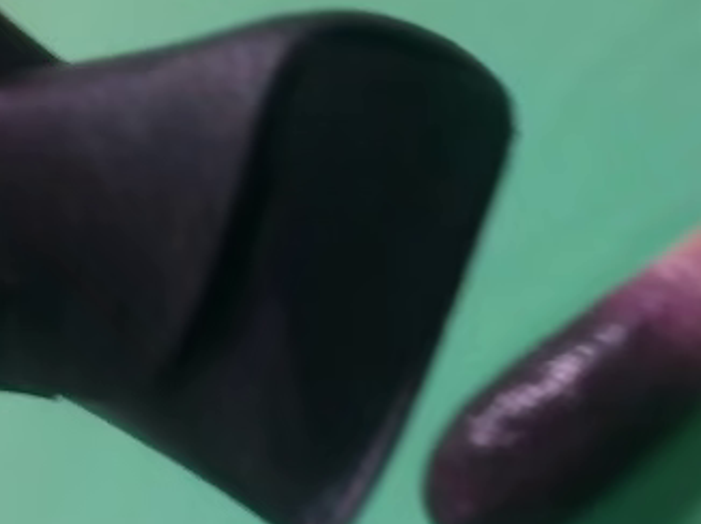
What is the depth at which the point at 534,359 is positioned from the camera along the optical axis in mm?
360

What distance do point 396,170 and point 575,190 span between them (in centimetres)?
25.7

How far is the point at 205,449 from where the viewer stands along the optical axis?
0.642 ft

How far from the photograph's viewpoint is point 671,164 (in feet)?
1.340

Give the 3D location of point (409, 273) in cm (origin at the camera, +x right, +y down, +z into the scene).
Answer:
(0.8, 0.2, 18.3)

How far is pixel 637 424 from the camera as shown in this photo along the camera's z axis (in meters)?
0.348

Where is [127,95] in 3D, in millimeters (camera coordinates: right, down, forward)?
(-33, -25, 202)

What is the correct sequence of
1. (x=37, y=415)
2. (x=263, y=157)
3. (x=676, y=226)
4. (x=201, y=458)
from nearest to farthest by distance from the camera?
(x=263, y=157) → (x=201, y=458) → (x=676, y=226) → (x=37, y=415)

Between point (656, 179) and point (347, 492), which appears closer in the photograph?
point (347, 492)

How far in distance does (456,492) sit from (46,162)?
0.581ft

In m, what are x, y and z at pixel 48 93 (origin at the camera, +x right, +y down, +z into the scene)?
(-0.051, -0.028, 0.229)

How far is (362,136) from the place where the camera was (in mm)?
180

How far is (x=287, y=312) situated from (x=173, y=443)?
3.7 centimetres

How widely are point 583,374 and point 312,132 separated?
190 mm

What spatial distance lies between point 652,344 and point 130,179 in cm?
18.7

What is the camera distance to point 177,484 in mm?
485

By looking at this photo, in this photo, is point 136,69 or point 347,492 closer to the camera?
point 347,492

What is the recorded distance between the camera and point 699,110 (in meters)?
0.412

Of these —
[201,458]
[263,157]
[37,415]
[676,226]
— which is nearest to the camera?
[263,157]

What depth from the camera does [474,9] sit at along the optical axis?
501 mm

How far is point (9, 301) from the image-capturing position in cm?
24.3

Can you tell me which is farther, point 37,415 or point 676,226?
point 37,415

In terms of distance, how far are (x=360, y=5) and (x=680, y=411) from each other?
25.8cm
